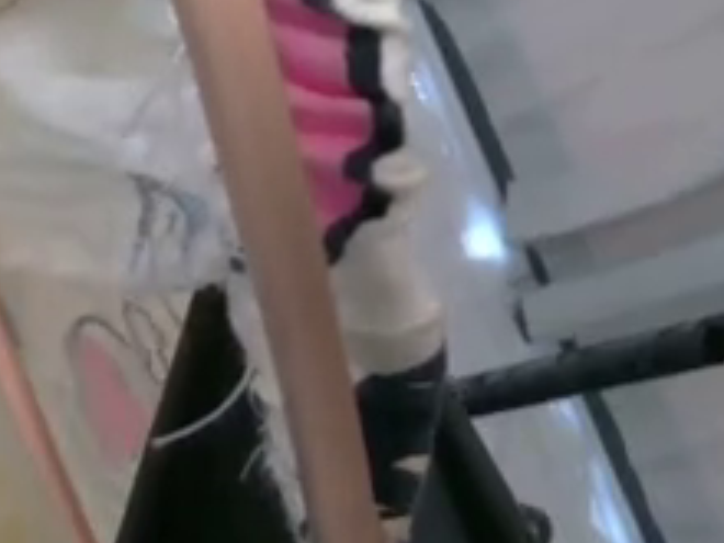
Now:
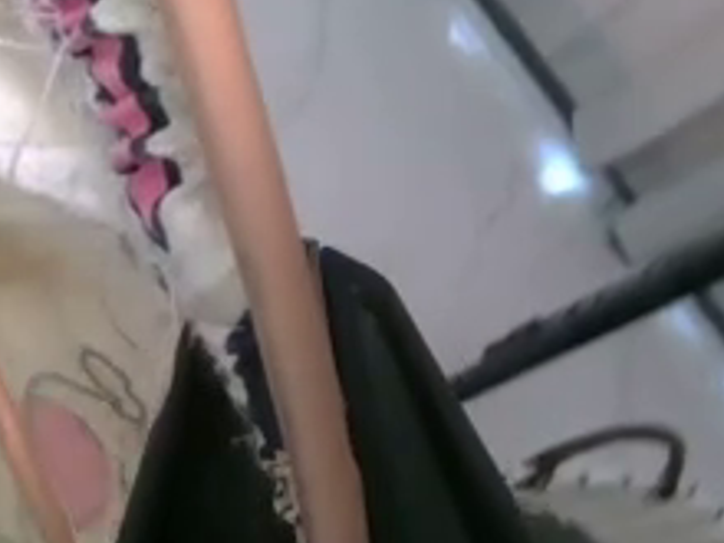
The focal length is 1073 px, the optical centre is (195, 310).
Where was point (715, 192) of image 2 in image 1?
[625, 291]
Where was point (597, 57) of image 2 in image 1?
[543, 136]
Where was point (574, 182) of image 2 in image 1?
[495, 251]
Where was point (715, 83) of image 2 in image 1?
[648, 188]
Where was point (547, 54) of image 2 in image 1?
[498, 122]
